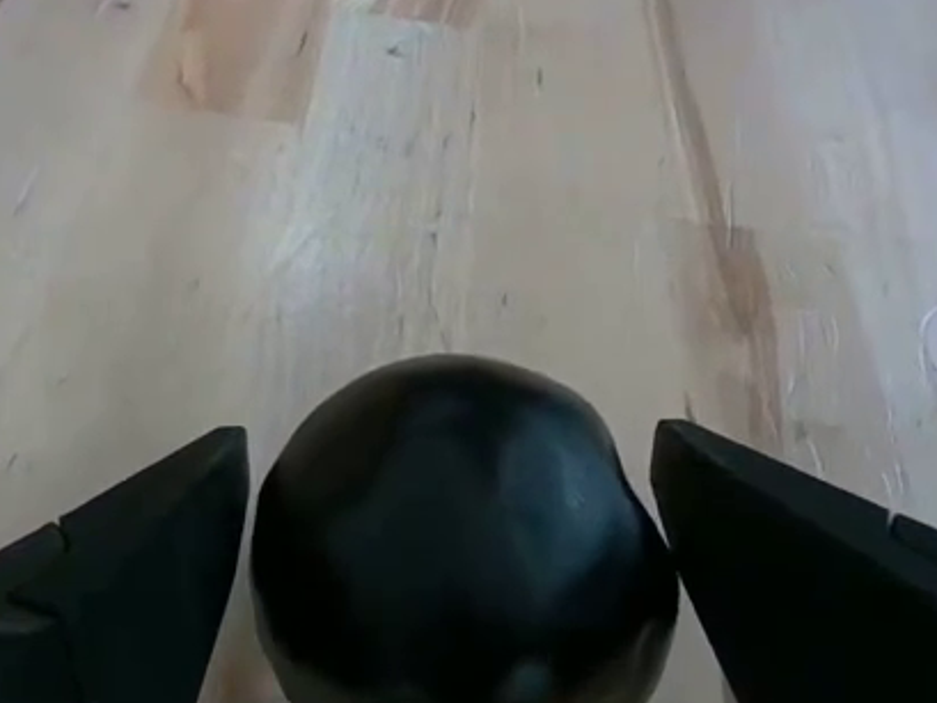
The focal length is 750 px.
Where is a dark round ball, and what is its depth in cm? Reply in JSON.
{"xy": [463, 575], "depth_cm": 8.1}
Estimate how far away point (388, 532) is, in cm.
8.4
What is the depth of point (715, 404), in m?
0.149
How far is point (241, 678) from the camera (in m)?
0.115
